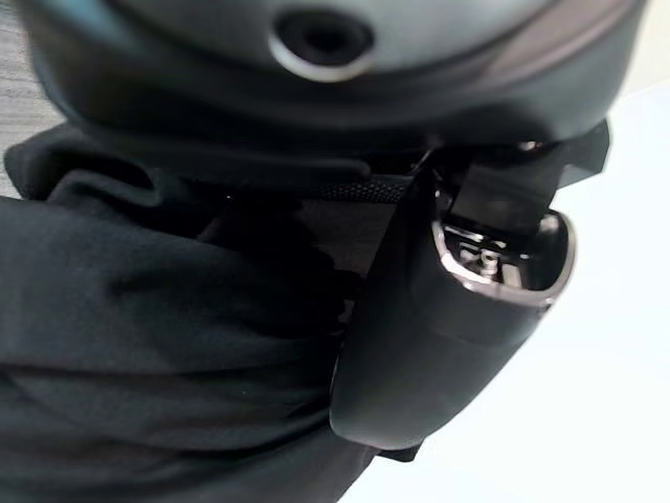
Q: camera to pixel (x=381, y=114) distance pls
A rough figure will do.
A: 6 centimeters.
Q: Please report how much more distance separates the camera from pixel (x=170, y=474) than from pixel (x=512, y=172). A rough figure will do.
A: 4 centimeters.
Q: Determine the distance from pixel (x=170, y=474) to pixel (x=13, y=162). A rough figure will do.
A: 12 centimeters.
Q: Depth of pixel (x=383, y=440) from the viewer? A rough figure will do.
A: 10 centimeters.
